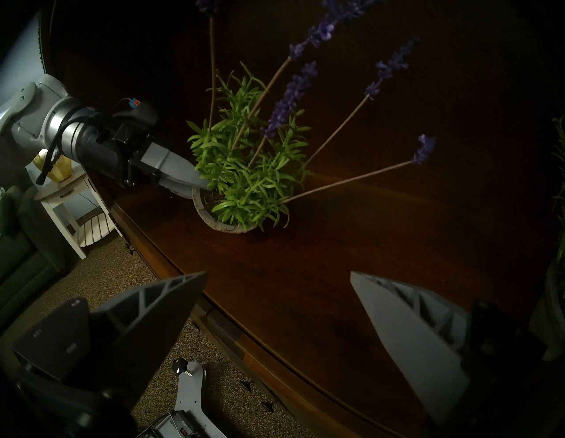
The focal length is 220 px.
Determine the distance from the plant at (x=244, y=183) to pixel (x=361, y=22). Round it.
25 centimeters
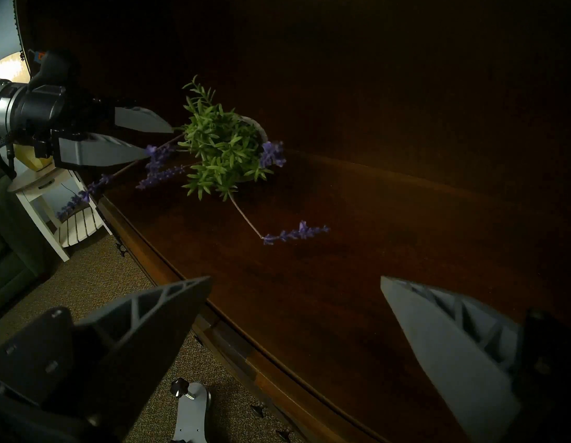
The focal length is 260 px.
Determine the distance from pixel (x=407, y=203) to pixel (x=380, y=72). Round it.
16 centimeters
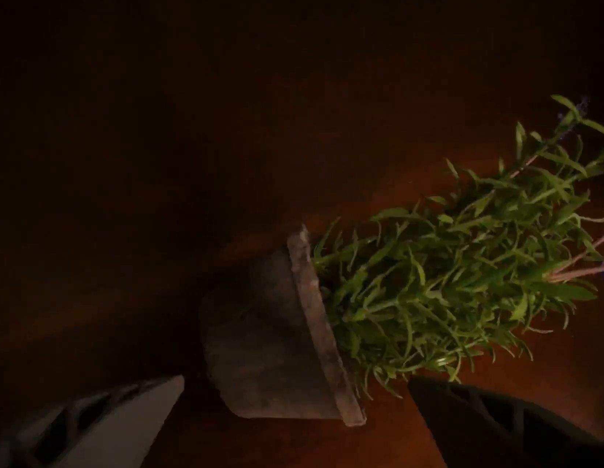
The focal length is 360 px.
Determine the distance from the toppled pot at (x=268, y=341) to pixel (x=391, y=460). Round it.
11 centimeters
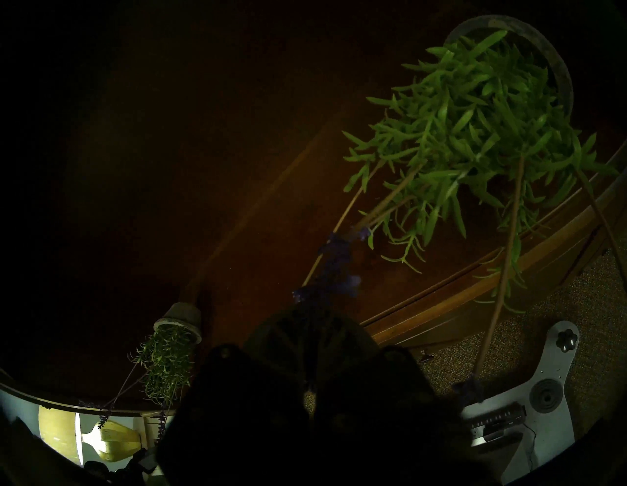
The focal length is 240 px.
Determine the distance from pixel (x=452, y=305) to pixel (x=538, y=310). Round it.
74 centimeters
